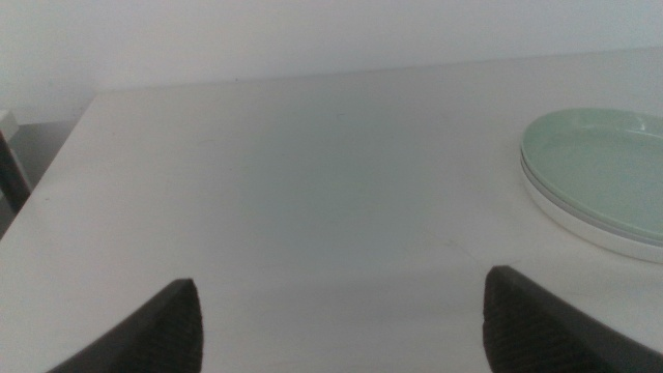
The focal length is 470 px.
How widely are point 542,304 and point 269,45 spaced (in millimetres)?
557

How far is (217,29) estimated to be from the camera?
0.581 metres

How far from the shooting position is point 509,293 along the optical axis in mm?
104

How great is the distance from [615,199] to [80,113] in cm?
61.8

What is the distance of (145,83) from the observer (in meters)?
0.608

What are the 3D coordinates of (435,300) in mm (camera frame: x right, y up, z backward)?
(68, -74, -304)

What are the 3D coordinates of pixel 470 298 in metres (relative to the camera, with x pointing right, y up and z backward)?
(0.091, -0.073, -0.305)

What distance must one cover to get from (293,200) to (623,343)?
33.0 cm

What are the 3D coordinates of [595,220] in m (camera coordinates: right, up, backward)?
(0.186, -0.024, -0.332)

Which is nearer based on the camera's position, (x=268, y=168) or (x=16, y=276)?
(x=16, y=276)

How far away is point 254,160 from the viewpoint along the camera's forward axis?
0.461m

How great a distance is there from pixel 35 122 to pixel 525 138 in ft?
1.960

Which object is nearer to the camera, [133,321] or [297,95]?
[133,321]

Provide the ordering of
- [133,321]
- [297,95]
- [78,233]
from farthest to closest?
[297,95] > [78,233] > [133,321]

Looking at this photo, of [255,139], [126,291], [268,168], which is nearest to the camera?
[126,291]

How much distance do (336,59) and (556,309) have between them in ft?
1.841

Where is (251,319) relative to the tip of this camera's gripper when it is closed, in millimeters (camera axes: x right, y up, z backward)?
(-54, -53, -176)

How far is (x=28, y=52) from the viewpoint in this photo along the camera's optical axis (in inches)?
22.42

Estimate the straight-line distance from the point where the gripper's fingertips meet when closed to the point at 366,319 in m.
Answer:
0.182

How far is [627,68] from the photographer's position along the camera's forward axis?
63.0cm

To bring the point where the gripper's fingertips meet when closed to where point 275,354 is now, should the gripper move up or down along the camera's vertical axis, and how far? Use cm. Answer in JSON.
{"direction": "down", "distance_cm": 6.7}

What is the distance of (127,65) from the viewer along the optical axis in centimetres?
59.3

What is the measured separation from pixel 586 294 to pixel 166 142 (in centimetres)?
40.8

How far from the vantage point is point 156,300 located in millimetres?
102

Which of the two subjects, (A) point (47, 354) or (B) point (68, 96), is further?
(B) point (68, 96)

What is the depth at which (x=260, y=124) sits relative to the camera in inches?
20.75

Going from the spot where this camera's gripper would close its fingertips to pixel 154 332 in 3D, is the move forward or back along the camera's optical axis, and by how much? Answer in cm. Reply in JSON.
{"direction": "back", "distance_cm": 2.8}
